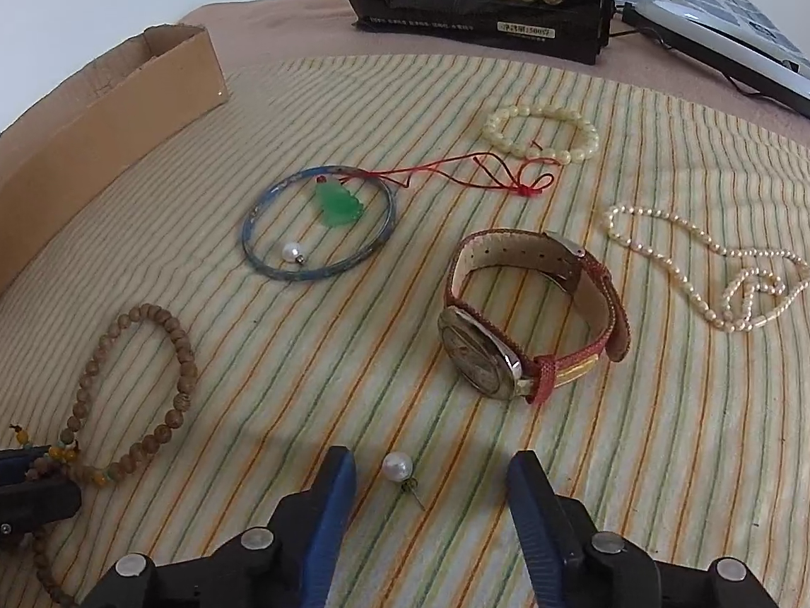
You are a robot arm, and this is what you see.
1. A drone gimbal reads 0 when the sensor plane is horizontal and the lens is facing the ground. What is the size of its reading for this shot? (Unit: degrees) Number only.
37
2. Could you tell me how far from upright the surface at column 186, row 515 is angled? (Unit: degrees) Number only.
90
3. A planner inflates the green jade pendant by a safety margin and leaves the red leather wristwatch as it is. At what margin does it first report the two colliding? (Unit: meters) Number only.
0.056
